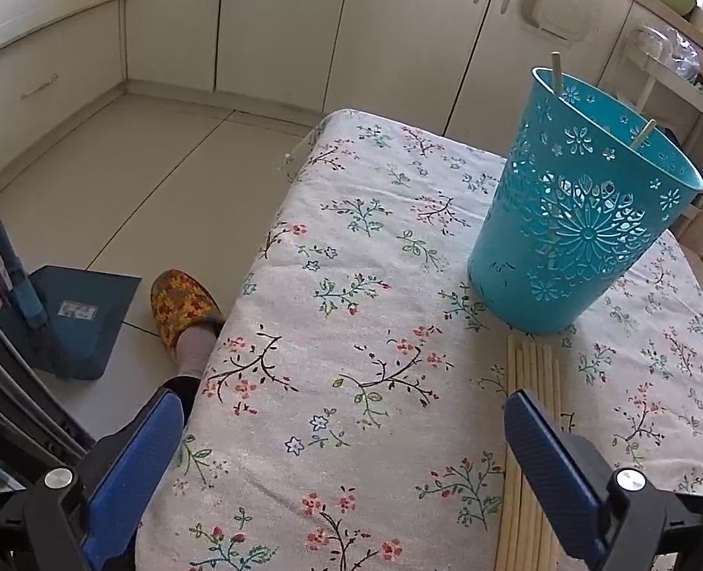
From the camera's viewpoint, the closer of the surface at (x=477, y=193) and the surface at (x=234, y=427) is the surface at (x=234, y=427).
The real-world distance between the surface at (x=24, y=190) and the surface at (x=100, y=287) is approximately 0.509 m.
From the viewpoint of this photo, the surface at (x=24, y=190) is 0.843 m away.
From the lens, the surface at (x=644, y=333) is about 0.310 m away.
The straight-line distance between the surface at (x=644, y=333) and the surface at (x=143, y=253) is 0.885 m.
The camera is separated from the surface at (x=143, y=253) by 0.803 m.
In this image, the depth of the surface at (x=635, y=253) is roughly 0.209 m.
